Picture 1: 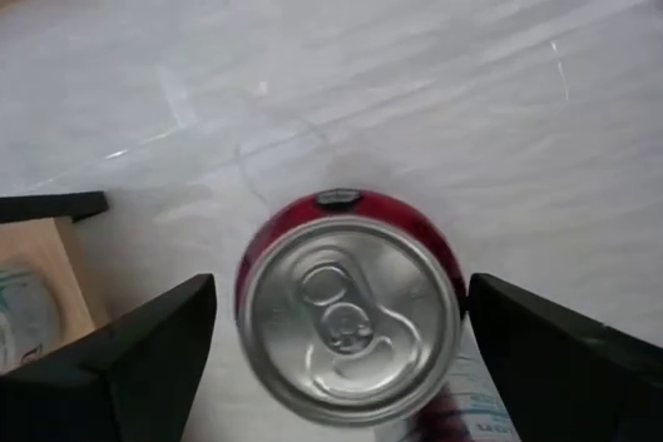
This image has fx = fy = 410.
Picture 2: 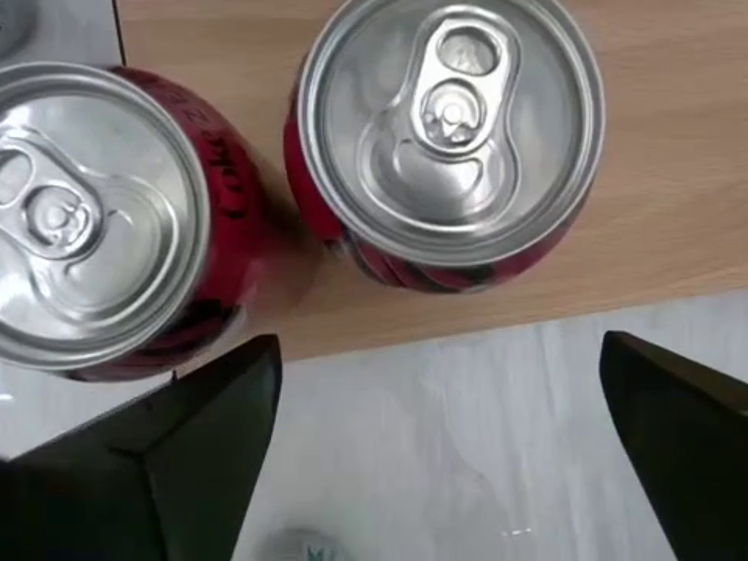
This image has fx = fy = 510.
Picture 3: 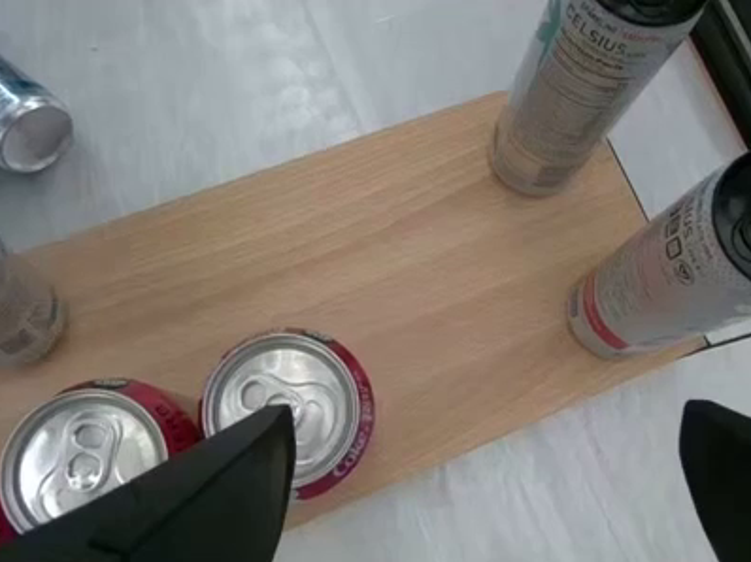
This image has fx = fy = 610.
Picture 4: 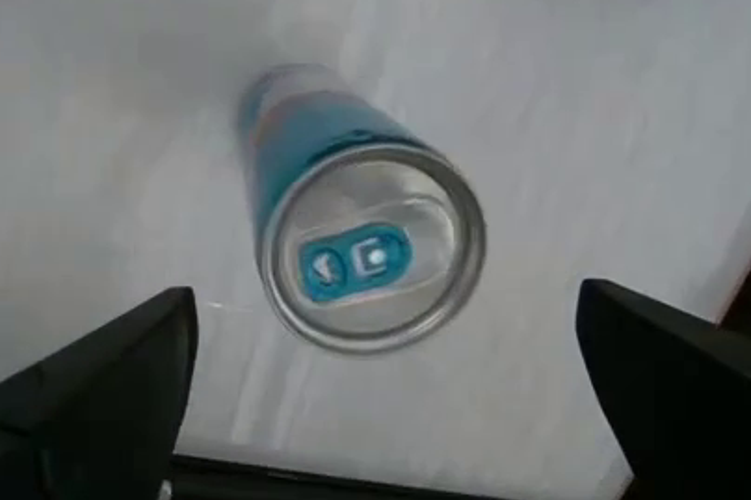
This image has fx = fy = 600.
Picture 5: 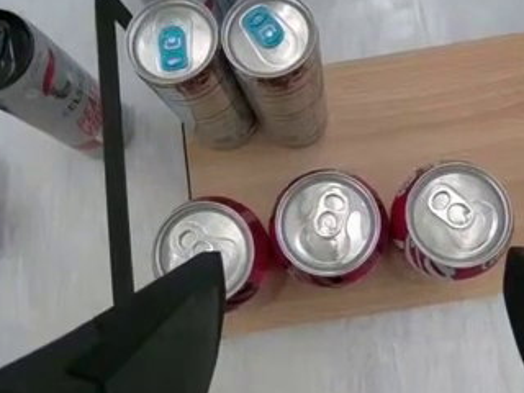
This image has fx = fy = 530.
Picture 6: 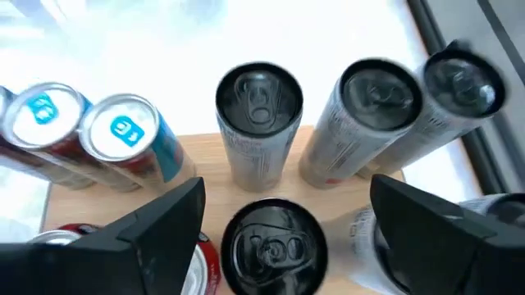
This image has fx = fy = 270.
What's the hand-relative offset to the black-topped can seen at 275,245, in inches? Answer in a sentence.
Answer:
The hand-frame displacement from the fingertips to the black-topped can seen at 275,245 is 0.1 inches left, 1.7 inches down and 0.7 inches forward.
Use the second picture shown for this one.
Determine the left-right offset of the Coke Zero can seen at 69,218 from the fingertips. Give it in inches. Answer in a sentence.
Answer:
With respect to the gripper tips, the lateral displacement of the Coke Zero can seen at 69,218 is 2.7 inches left.
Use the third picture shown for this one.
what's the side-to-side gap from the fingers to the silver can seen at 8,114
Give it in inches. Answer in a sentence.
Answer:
The arm's lateral step to align the jaws with the silver can seen at 8,114 is 9.7 inches left.
